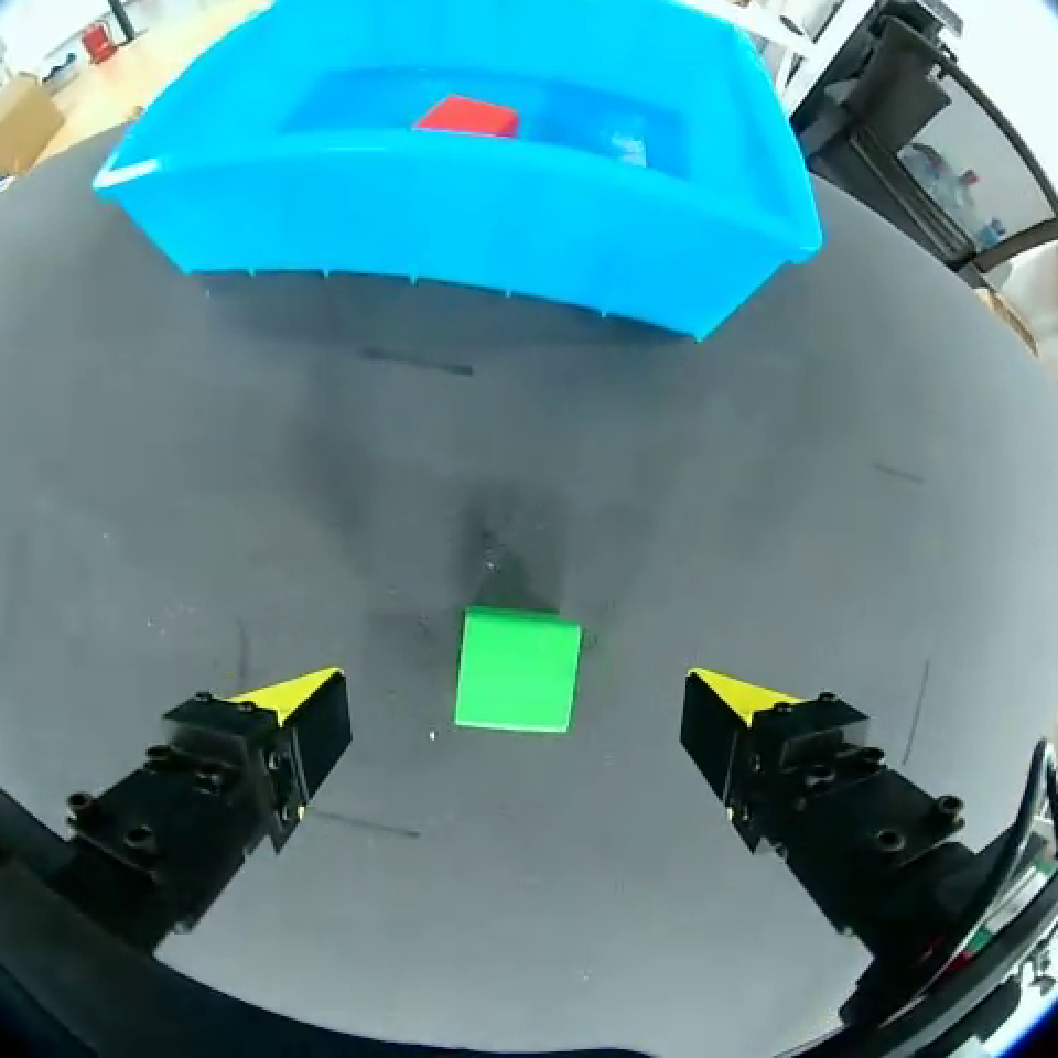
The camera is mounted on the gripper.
Q1. Is the green cube seen at (521, 668) less than 1.4 cm wide from edge to edge? True or false?
A1. False.

Q2. i want the blue plastic box seen at (474, 230) where the green cube seen at (521, 668) is. how far left/right, up/down and forward/back in camera terms? (Unit: cm) Use signs: + is right and up and forward.
A2. [1.4, -11.9, -0.8]

